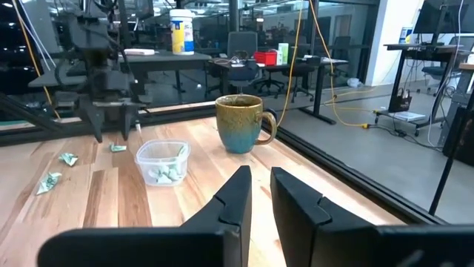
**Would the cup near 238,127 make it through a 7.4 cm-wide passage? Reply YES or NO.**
NO

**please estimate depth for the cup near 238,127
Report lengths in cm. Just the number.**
49.2

